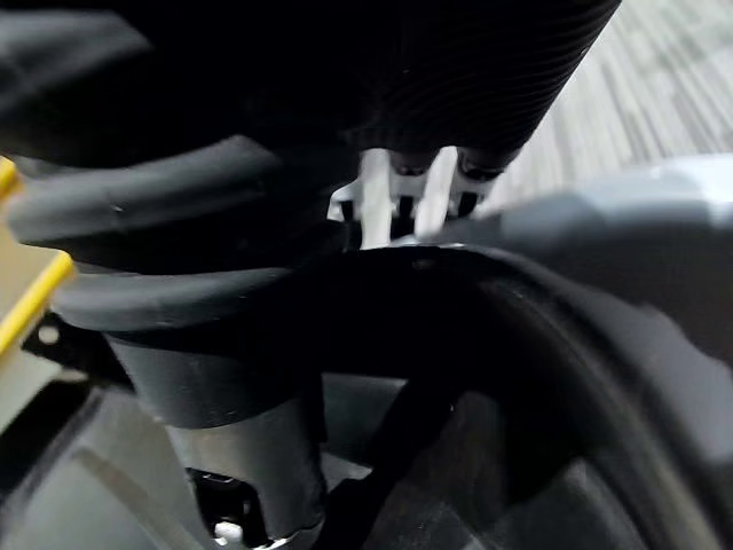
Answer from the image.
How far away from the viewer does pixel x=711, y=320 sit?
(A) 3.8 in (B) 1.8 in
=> A
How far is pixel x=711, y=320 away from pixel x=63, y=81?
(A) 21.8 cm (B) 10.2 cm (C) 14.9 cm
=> C
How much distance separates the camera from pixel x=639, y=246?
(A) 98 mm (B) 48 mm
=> A
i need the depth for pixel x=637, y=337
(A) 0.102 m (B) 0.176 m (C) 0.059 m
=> A
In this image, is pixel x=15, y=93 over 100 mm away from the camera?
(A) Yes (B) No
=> B
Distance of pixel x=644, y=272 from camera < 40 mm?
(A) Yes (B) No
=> B
